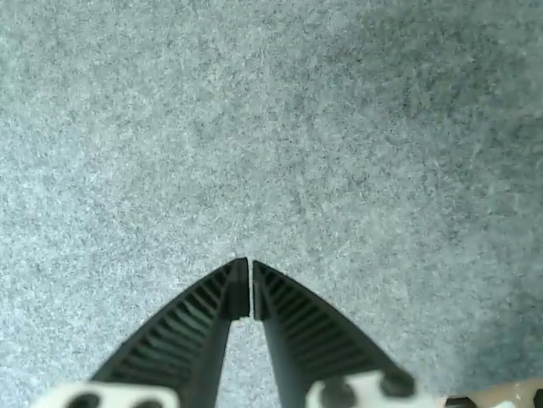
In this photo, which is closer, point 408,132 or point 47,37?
point 408,132

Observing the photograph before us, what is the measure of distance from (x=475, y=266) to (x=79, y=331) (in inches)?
11.79

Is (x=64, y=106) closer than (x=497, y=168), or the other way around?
(x=497, y=168)

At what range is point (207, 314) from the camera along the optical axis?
104 mm

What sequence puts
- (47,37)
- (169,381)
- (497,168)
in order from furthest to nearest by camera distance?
1. (47,37)
2. (497,168)
3. (169,381)

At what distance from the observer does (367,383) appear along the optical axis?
0.076 metres

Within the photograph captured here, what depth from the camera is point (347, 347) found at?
8.9 cm

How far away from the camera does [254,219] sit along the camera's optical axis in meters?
0.266

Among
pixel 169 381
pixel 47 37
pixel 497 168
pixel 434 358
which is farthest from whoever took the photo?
pixel 47 37

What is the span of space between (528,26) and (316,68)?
0.120 m

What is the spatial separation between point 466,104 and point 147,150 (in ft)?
0.692

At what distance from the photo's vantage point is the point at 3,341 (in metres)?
0.332

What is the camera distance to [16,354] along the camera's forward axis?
1.085ft

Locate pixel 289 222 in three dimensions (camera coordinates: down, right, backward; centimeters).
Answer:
(1.2, 1.3, -26.1)

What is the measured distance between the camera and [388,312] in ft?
0.837

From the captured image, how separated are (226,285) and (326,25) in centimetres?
18.8

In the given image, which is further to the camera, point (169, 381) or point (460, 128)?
point (460, 128)

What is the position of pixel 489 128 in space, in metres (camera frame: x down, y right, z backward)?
(-0.045, 0.130, -0.227)

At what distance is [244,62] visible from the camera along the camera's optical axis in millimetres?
251

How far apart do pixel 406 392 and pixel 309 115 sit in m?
0.197

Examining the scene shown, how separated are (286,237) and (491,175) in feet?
0.433

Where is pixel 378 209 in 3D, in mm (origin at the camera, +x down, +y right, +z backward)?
(3, 70, -247)

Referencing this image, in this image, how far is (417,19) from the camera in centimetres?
22.6
